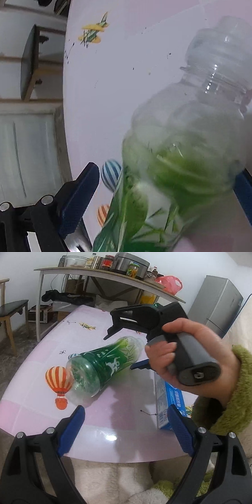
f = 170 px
### Need to know if the point at column 180, row 42 is further from the camera than the point at column 109, row 141. Return JSON.
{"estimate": false}

### From where this photo was taken, how far away is the point at column 44, row 72? Use cm. Return JSON.
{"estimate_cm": 92.3}

### Depth-wise, which is further back, the point at column 34, row 44 or the point at column 235, row 33? Return JSON.
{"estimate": "point at column 34, row 44"}

### Camera-to-point at column 182, row 241 range? Use cm. Return JSON.
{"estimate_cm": 12.8}

### What distance is the point at column 184, row 247 from the camera at? Use cm. Return JSON.
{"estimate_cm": 12.7}

